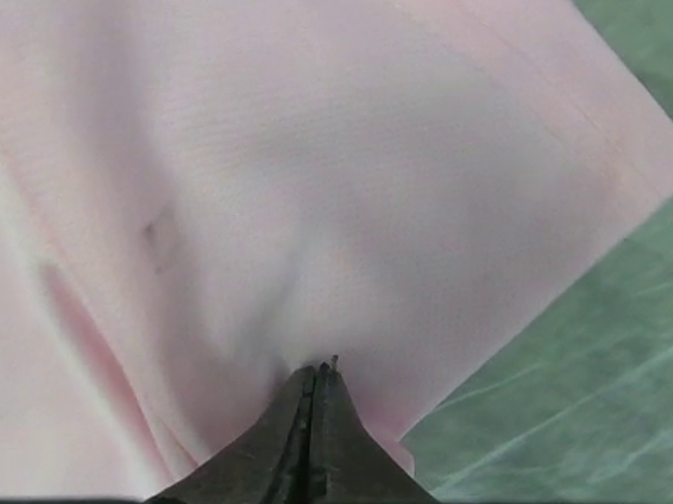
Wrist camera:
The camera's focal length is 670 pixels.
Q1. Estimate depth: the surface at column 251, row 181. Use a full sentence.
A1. From the viewpoint of this photo, the surface at column 251, row 181 is 13.4 cm away.

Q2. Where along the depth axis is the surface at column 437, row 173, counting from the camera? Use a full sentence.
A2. The camera's distance to the surface at column 437, row 173 comes out to 13.9 cm.

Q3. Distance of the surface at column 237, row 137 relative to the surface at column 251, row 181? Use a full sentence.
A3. The 3D distance between the surface at column 251, row 181 and the surface at column 237, row 137 comes to 0.9 cm.

